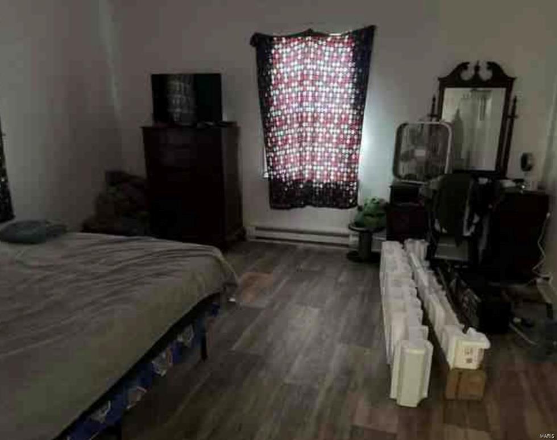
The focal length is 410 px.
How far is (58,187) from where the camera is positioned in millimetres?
3826

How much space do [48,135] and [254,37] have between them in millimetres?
2074

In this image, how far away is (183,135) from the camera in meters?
3.80

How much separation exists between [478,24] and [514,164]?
1197 millimetres

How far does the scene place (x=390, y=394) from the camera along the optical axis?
2.00 metres

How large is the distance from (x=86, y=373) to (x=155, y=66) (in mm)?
3671

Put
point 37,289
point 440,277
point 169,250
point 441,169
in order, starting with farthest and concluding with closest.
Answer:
point 441,169
point 440,277
point 169,250
point 37,289

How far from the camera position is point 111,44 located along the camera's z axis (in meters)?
4.31

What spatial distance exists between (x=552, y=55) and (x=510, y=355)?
242cm

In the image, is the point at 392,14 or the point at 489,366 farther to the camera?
the point at 392,14

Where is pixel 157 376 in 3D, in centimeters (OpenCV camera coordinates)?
(-56, 72, 189)

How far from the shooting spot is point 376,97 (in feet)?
12.2

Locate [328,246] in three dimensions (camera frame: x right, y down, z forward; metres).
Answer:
(0.51, 0.27, 4.18)

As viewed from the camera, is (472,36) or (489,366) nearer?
(489,366)

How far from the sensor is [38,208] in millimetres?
3635

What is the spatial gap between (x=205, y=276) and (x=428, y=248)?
1976mm

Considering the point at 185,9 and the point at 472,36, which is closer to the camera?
the point at 472,36

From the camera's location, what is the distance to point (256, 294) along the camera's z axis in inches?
123

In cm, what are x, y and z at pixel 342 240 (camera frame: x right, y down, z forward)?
(64, 21, 411)

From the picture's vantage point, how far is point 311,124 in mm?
3863

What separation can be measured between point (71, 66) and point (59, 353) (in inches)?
133

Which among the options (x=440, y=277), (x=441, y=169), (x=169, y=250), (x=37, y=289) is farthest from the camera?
(x=441, y=169)

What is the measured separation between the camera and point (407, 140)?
370 cm
